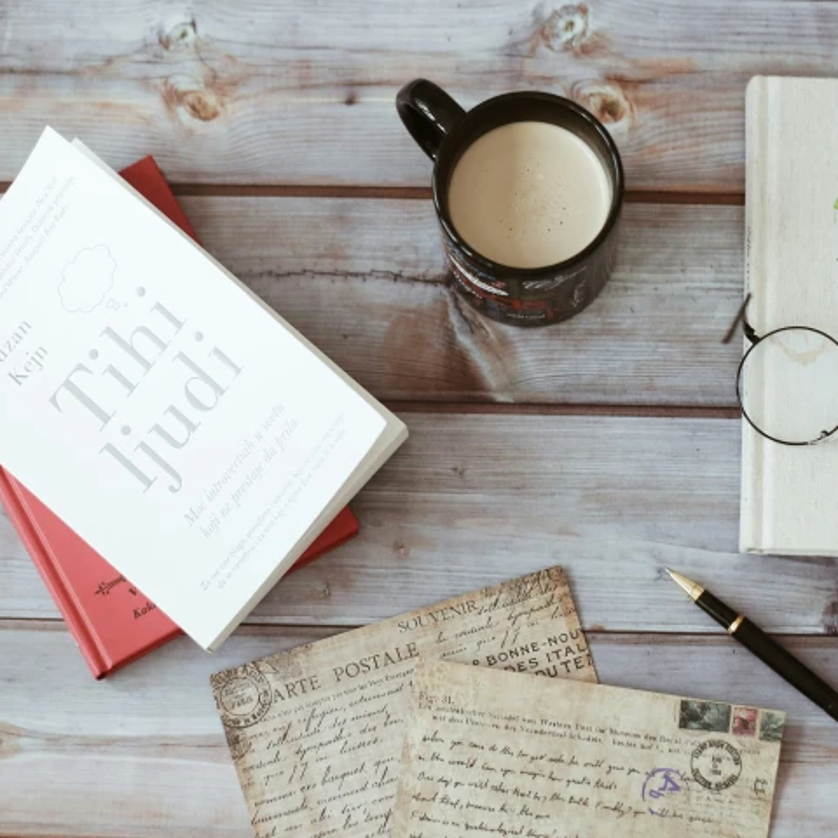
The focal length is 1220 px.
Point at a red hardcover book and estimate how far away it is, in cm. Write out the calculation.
Position in the image: (70, 556)
Edge pixels: (112, 671), (123, 171)
Size in the image = √((123 − 112)² + (671 − 171)²) = 500 px
Actual size ≈ 21.1 cm
Depth = focal length × actual size / size in the image = 1220 × 21.1 / 500 = 51.5 cm
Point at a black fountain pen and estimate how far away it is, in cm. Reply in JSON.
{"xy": [812, 683], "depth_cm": 51.2}
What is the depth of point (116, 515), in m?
0.495
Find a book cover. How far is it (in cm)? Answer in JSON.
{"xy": [142, 391], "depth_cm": 49.7}
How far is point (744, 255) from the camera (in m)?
0.532
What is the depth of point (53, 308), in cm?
50.1
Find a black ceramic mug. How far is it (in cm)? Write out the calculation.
Position in the image: (463, 257)
Edge pixels: (425, 79), (570, 316)
Size in the image = √((570 − 425)² + (316 − 79)²) = 278 px
Actual size ≈ 10.7 cm
Depth = focal length × actual size / size in the image = 1220 × 10.7 / 278 = 47.0 cm
